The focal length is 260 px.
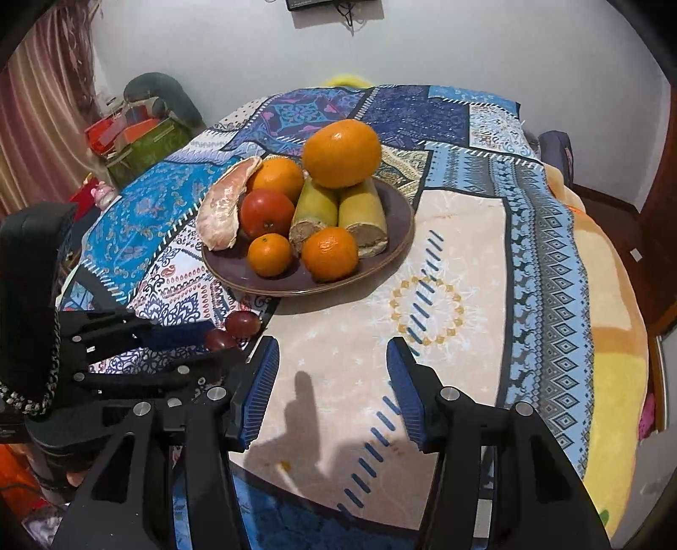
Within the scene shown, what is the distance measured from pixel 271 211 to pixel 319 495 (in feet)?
0.657

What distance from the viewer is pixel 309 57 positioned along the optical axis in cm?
90.5

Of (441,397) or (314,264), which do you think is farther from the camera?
(314,264)

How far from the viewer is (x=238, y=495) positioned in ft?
0.344

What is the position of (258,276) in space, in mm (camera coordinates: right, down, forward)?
(-55, -3, 195)

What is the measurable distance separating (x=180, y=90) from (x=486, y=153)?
1.583 m

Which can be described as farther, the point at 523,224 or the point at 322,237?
the point at 523,224

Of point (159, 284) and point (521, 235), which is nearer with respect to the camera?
point (521, 235)

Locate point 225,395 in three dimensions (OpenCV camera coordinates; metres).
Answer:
(-0.034, 0.037, 0.074)

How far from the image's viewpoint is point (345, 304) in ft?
0.592

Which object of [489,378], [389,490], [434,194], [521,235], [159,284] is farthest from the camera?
[434,194]

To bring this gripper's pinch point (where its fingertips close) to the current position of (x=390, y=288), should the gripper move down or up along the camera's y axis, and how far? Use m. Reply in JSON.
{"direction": "up", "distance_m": 0.031}

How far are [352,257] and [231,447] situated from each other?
128 millimetres

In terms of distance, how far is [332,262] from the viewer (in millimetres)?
161

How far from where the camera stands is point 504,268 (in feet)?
0.575

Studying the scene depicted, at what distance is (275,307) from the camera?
0.190 meters

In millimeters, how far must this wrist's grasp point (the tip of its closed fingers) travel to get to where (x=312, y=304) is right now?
60

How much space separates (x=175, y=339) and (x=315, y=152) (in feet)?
0.572

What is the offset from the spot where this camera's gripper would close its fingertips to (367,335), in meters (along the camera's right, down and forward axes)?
(0.022, -0.001, 0.037)

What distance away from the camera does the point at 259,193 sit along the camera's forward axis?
0.205 m

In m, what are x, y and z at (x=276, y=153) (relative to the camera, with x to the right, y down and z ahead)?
(-0.083, -0.194, 0.362)

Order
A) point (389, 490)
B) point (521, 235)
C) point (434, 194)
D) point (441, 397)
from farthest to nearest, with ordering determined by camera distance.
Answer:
1. point (434, 194)
2. point (521, 235)
3. point (389, 490)
4. point (441, 397)

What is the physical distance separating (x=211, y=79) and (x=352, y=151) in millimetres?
1483

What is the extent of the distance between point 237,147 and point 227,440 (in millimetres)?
413

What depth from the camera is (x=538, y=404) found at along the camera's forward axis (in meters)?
0.111

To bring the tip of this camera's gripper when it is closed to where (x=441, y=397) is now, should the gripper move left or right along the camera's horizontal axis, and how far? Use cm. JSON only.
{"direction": "right", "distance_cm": 3.4}

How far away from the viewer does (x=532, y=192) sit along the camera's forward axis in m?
0.230
